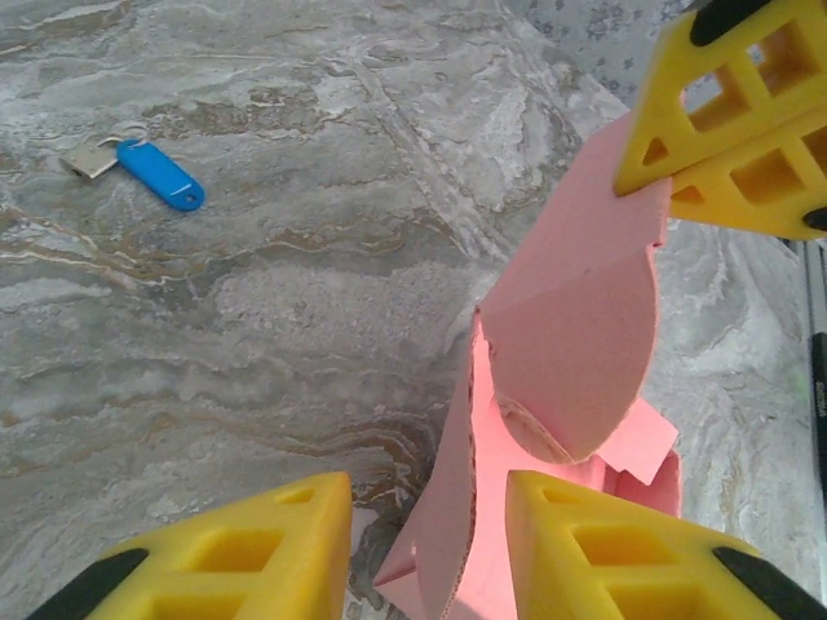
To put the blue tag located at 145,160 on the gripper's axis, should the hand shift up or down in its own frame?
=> up
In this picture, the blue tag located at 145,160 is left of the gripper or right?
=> left
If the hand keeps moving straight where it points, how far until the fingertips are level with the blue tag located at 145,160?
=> 19.5 centimeters
